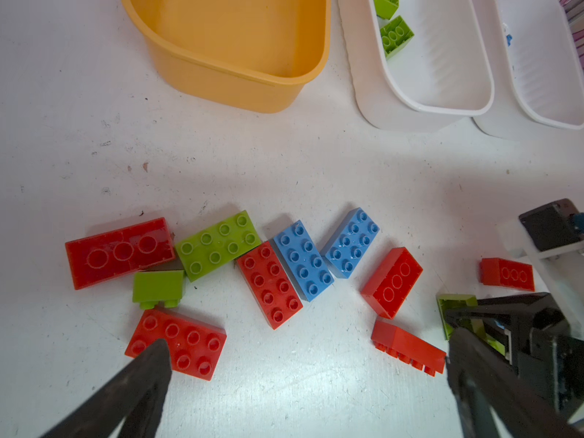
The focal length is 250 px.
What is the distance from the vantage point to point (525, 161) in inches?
15.60

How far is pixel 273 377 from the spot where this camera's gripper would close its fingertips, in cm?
14.9

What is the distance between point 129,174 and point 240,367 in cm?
18.2

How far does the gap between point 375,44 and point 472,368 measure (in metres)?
0.27

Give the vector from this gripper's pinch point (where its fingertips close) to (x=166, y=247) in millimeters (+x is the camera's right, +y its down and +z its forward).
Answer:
(-95, -29, 94)

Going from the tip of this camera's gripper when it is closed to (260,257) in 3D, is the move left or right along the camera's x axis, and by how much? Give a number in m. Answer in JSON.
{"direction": "left", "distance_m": 0.025}

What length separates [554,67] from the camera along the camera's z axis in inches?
15.26

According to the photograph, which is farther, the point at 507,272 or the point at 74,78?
the point at 507,272

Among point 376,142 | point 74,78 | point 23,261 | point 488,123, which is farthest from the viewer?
point 488,123

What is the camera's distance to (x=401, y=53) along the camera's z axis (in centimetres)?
33.8

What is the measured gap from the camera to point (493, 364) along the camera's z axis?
67mm

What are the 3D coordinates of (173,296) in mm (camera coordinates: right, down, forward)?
(-86, 52, 177)

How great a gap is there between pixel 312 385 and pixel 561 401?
7.23 inches

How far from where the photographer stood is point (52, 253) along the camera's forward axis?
18.2cm

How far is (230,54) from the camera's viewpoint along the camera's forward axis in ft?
0.83

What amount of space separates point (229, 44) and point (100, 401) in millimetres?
289

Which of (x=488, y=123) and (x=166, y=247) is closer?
(x=166, y=247)

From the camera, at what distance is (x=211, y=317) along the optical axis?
0.21 m

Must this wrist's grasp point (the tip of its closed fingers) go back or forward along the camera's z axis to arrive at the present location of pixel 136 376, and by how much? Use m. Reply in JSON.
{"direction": "back", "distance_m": 0.017}

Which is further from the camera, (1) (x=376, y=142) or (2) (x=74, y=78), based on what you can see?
(1) (x=376, y=142)

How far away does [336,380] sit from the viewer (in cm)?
23.7

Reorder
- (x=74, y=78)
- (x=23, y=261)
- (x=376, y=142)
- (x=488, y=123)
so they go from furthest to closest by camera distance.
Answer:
(x=488, y=123) > (x=376, y=142) > (x=74, y=78) > (x=23, y=261)

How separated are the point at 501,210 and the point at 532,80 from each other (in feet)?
0.77

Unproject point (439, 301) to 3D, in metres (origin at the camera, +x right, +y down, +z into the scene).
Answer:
(0.171, 0.090, 0.289)

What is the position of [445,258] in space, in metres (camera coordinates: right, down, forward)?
(0.190, 0.045, 0.307)

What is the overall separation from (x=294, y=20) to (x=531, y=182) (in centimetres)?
42.4

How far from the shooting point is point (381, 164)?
0.30 m
